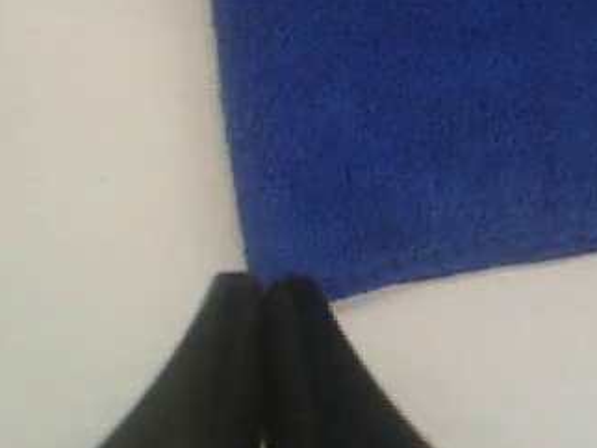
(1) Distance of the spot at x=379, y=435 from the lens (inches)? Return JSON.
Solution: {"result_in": 3.3}
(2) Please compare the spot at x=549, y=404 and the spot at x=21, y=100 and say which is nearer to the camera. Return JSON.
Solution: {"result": "spot at x=21, y=100"}
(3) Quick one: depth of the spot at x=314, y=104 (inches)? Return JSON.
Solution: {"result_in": 7.2}
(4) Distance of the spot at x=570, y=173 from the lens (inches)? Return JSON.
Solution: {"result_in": 7.9}
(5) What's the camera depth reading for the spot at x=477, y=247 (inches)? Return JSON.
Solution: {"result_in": 7.7}
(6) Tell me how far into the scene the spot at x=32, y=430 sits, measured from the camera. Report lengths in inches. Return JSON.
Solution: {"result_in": 7.1}
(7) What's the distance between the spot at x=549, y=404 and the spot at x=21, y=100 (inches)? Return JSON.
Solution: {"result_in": 5.2}
